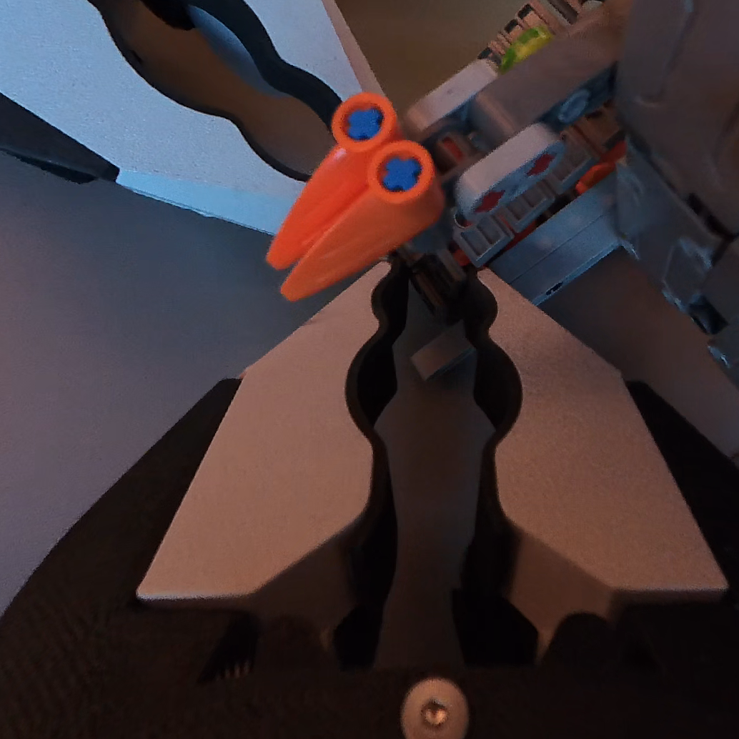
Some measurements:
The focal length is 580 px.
Distance of the point at (505, 337) relative to the point at (50, 619) (inches)? Just the number. -> 2.9
How far from the camera would you say the point at (138, 37) is (inches)? Just the number. -> 8.5
What is the depth value of the point at (48, 469) (inches)? Just the number. -> 6.3
The point at (311, 283) closer than 6 inches to the lens? Answer yes or no. -> yes
i need the depth for the point at (505, 337)
Answer in inches. Just the number. -> 4.0
For the log: distance between the point at (138, 37) and the point at (286, 227) (inches)? Just the number. -> 6.6
Give me the difference in range between the point at (286, 227) and the point at (50, 619), the first being farther. Answer in inches. Just the number. -> 1.1
